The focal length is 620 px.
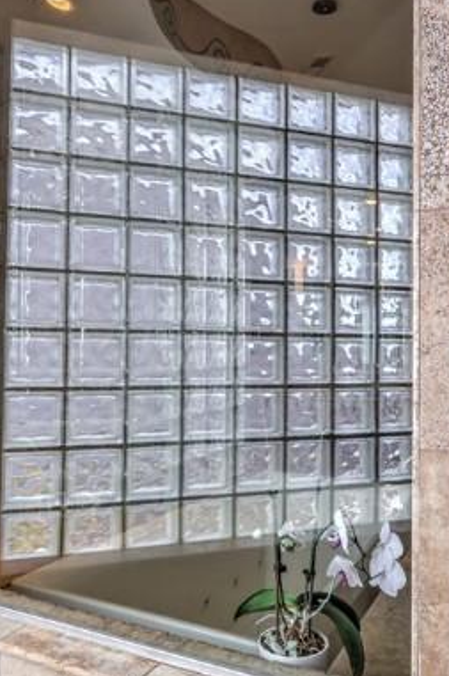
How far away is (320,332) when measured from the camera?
5.21ft

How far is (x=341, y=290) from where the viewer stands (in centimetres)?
154

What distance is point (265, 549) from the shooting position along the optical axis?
142 centimetres

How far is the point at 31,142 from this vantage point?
175 cm

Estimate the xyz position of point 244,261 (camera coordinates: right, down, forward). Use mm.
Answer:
(59, -212, 1735)

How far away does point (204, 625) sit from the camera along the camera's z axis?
1.22 m

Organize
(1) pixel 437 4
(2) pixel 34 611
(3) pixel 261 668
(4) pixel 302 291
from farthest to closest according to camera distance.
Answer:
(4) pixel 302 291
(2) pixel 34 611
(3) pixel 261 668
(1) pixel 437 4

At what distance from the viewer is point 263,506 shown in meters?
1.58

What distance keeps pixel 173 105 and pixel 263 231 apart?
18.5 inches

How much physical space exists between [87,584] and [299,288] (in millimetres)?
901

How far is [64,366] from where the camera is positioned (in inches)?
67.4

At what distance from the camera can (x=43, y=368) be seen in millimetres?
1696

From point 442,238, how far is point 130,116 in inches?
47.8

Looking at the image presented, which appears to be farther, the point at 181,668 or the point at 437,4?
the point at 181,668

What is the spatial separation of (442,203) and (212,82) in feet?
3.84

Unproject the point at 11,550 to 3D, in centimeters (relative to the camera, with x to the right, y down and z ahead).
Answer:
(-53, 53, 159)

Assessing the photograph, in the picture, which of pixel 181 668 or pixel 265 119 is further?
pixel 265 119

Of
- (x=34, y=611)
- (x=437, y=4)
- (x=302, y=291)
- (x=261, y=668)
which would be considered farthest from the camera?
(x=302, y=291)

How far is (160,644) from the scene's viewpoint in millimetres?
1182

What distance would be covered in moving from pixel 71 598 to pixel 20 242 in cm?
90

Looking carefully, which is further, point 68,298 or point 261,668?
point 68,298

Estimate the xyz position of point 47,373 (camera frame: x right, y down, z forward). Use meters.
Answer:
(-0.47, 0.10, 1.70)

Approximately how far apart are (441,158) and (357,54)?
0.77 meters
